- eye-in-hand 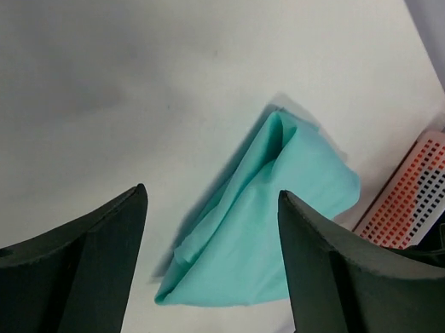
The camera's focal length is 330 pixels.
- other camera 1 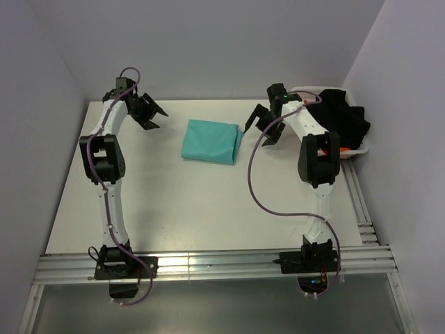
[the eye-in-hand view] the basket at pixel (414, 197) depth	60.1 cm
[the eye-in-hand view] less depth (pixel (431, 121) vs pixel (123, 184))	pixel (123, 184)
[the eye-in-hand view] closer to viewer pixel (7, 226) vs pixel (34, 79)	pixel (34, 79)
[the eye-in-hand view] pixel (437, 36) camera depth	35.4 cm
